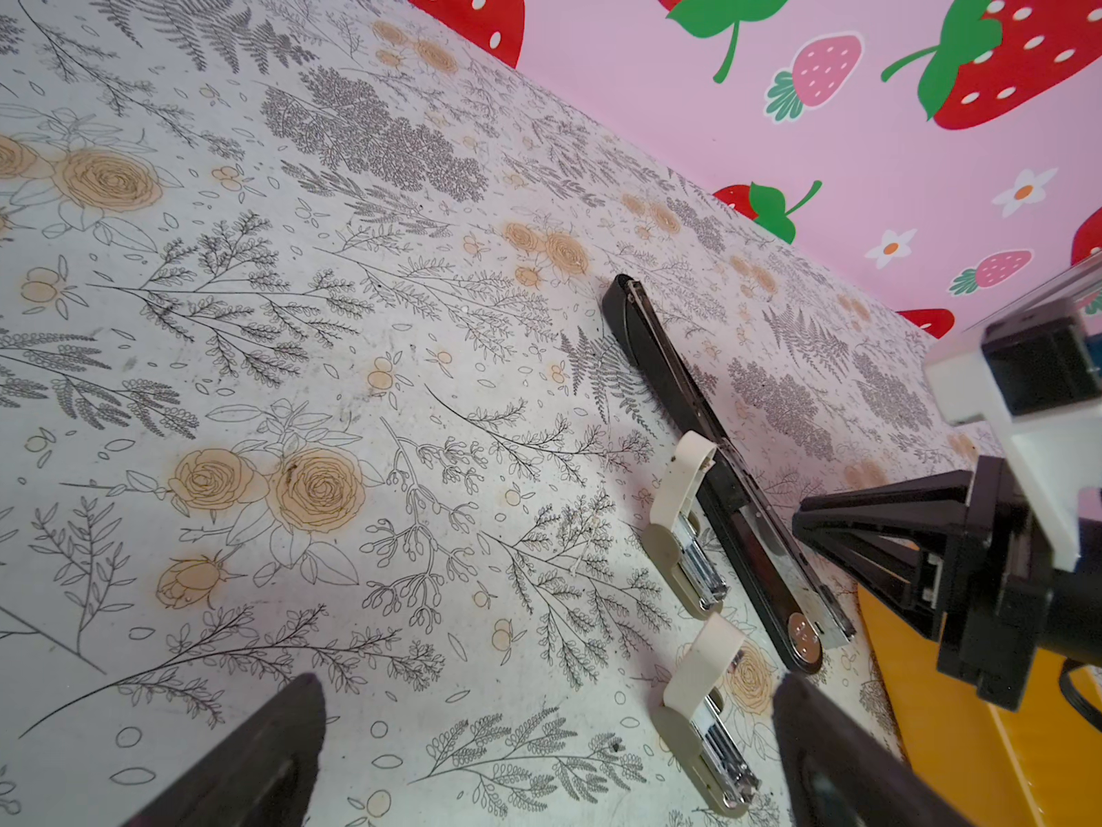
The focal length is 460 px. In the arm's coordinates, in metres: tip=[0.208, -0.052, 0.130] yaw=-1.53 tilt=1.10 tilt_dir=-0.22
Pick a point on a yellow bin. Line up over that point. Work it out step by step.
Yellow bin: pixel (992, 768)
Going straight down, the gripper lands at: (408, 728)
Offset right in the image ≈ 0.319 m
Offset up in the image ≈ -0.019 m
Image right, in the arm's axes = (cos(yaw), sin(yaw)) = (cos(-1.53), sin(-1.53)) = (0.041, -0.999)
Image up, in the arm's axes = (-sin(yaw), cos(yaw)) = (0.999, 0.041)
Move = offset right × image right + offset up × image up = 0.319 × (0.041, -0.999) + (-0.019) × (0.999, 0.041) = (-0.006, -0.319) m
New position = tip + move = (0.208, -0.052) + (-0.006, -0.319) = (0.202, -0.371) m
Distance to move = √((-0.006)² + (-0.319)²) = 0.319 m
Lined up before the move (within 0.02 m)? 0.319 ≥ 0.02, so no
